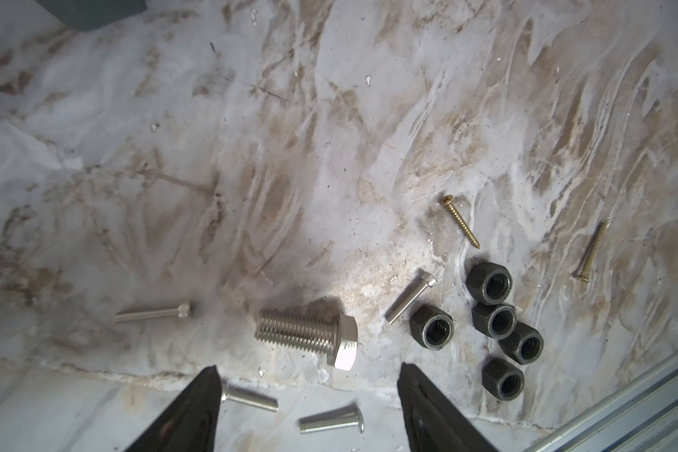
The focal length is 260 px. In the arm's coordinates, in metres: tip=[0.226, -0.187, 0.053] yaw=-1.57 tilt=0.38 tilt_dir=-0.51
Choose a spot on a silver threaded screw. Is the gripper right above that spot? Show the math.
Silver threaded screw: pixel (310, 335)
Where the gripper would land: (296, 338)
Error right in the image ~ 0.007 m
Error up in the image ~ 0.001 m
Image right, in the arm's axes = (cos(yaw), sin(yaw)) = (cos(-1.57), sin(-1.57)) = (0.001, -1.000)
Image up, in the arm's axes = (-sin(yaw), cos(yaw)) = (1.000, 0.001)
Move = error right * image right + error up * image up = 0.007 * (0.001, -1.000) + 0.001 * (1.000, 0.001) = (0.001, -0.007) m
Goal = tip + move = (0.226, -0.187) + (0.001, -0.007) = (0.227, -0.194) m
Distance to move = sqrt(0.001**2 + (-0.007)**2) = 0.007 m
Lined up (within 0.02 m)? 0.007 < 0.02, so yes
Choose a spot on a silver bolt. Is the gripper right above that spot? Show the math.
Silver bolt: pixel (350, 419)
Where the gripper would land: (296, 338)
Error right in the image ~ 0.035 m
Error up in the image ~ -0.059 m
Image right, in the arm's axes = (cos(yaw), sin(yaw)) = (cos(-1.57), sin(-1.57)) = (0.001, -1.000)
Image up, in the arm's axes = (-sin(yaw), cos(yaw)) = (1.000, 0.001)
Move = error right * image right + error up * image up = 0.035 * (0.001, -1.000) + (-0.059) * (1.000, 0.001) = (-0.059, -0.035) m
Goal = tip + move = (0.226, -0.187) + (-0.059, -0.035) = (0.167, -0.222) m
Distance to move = sqrt((-0.059)**2 + (-0.035)**2) = 0.069 m
Lined up (within 0.02 m)? 0.069 >= 0.02, so no
